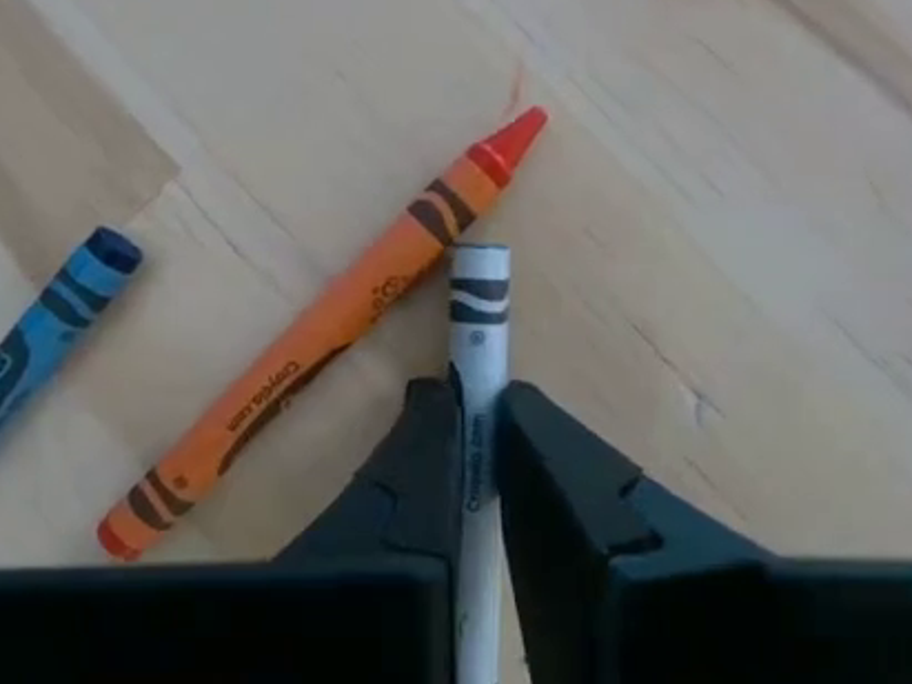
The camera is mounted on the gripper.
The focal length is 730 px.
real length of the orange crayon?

3.7 inches

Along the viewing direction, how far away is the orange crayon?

4.2 inches

